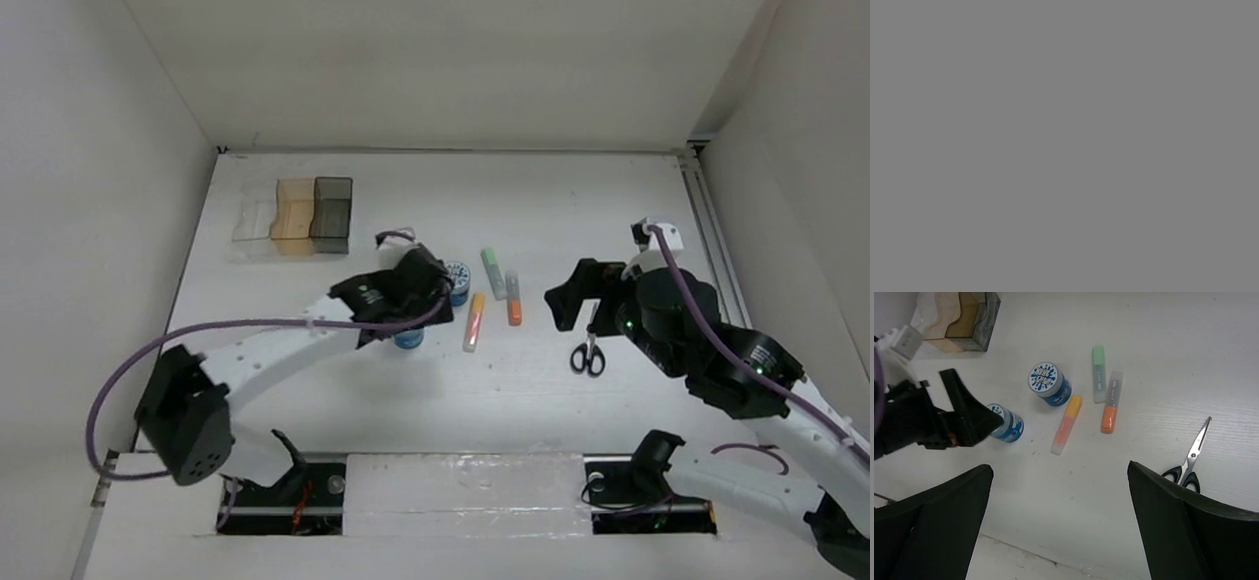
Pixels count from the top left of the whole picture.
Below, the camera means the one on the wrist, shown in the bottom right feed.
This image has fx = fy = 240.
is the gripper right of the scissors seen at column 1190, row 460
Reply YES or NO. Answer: NO.
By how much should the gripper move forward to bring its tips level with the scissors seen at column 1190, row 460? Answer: 13.5 centimetres.
